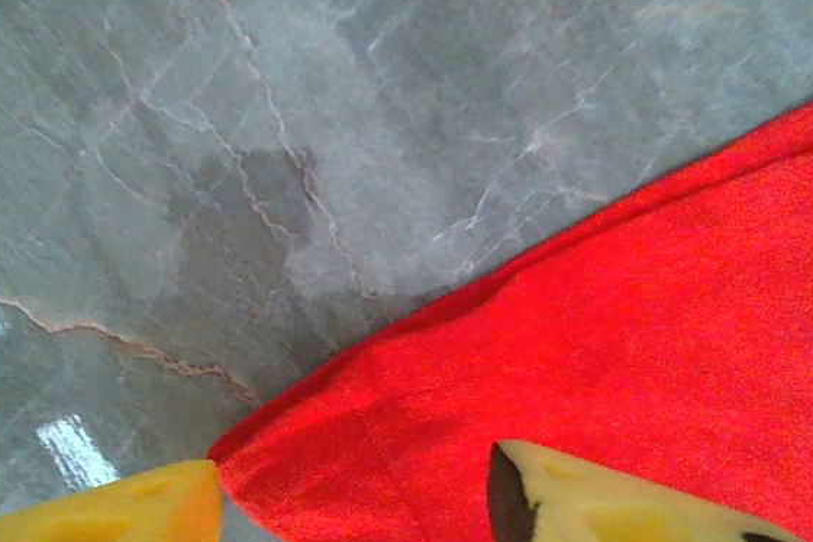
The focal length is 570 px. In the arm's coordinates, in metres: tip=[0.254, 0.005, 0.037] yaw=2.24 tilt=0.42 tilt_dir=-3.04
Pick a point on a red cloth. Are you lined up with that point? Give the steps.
Red cloth: pixel (644, 344)
Spot straight below the gripper: (324, 416)
Gap right in the picture ≈ 0.076 m
Gap up in the picture ≈ 0.010 m
Picture right, in the arm's axes = (cos(yaw), sin(yaw)) = (cos(2.24), sin(2.24)) = (-0.620, 0.784)
Picture up, in the arm's axes = (-sin(yaw), cos(yaw)) = (-0.784, -0.620)
Move = gap right × picture right + gap up × picture up = 0.076 × (-0.620, 0.784) + 0.010 × (-0.784, -0.620) = (-0.055, 0.053) m
Goal = tip + move = (0.254, 0.005) + (-0.055, 0.053) = (0.199, 0.058) m
Length of the move = √((-0.055)² + 0.053²) = 0.076 m
Lined up (within 0.02 m)? 0.076 ≥ 0.02, so no
